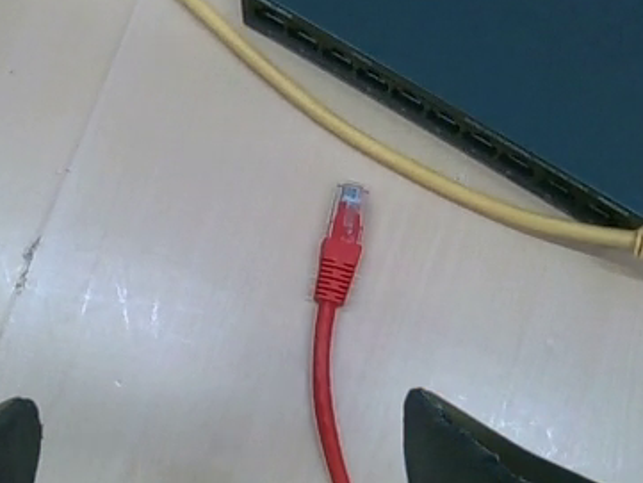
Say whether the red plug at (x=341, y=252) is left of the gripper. No
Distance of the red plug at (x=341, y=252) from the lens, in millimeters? About 241 millimeters
